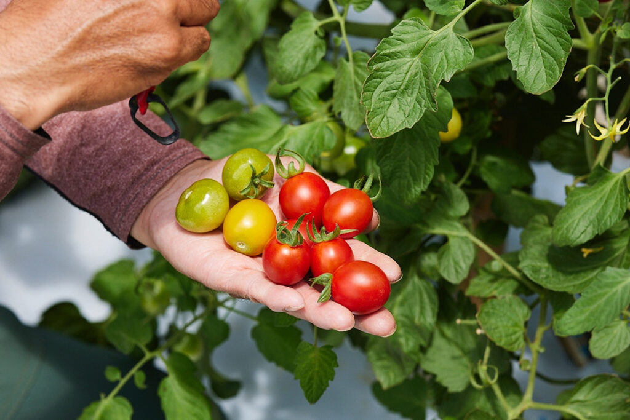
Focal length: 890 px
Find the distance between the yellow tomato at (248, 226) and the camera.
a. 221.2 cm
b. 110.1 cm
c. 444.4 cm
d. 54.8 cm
d.
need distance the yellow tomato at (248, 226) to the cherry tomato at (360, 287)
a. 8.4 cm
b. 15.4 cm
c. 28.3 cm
a.
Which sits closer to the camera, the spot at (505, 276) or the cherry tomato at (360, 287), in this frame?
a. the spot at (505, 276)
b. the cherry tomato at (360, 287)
b.
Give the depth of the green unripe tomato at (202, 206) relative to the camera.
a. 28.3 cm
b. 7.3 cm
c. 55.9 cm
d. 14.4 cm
c.
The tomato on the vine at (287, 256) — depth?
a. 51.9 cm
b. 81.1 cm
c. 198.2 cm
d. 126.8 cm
a.
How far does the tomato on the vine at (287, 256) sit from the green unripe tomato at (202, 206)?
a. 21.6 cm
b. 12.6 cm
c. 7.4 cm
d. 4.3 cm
c.
